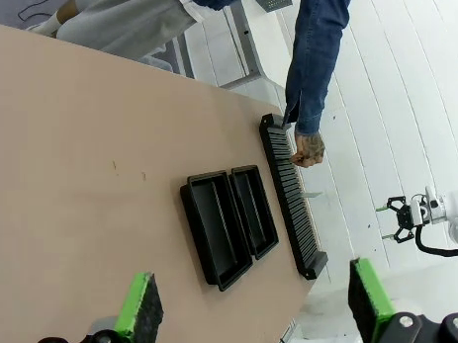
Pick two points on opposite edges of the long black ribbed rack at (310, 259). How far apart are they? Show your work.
Real size ≈ 48.2 cm
Edge pixels: (264, 115), (317, 277)
Size in the image = √((317 - 264)² + (277 - 115)²) = 170 px
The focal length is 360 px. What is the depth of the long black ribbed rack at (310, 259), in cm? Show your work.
Distance = focal length × real size / size in the image = 360 × 48.2 / 170 = 102.1 cm
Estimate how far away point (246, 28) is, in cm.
124.0
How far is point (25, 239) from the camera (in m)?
0.29
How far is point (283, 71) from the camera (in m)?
1.47
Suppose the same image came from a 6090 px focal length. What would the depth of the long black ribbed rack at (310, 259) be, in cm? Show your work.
Distance = focal length × real size / size in the image = 6090 × 48.2 / 170 = 1726.7 cm
